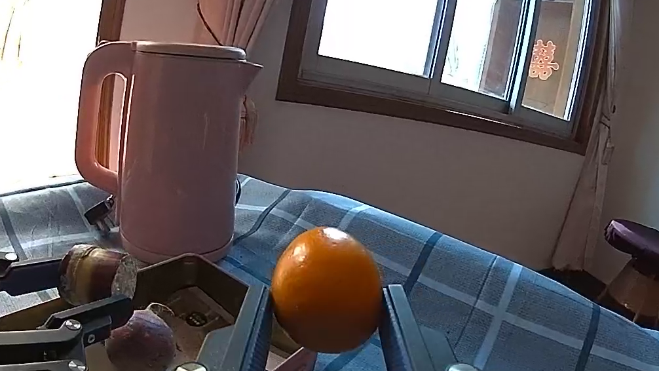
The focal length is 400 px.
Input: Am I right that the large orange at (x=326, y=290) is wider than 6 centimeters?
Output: No.
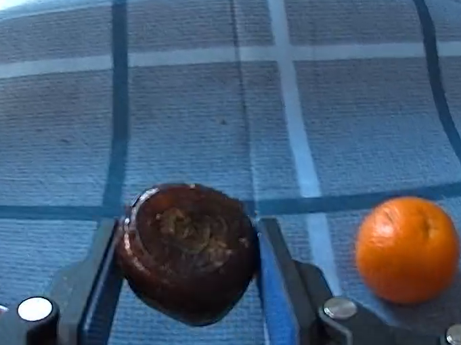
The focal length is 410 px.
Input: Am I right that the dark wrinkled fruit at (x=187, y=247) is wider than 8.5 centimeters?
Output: No.
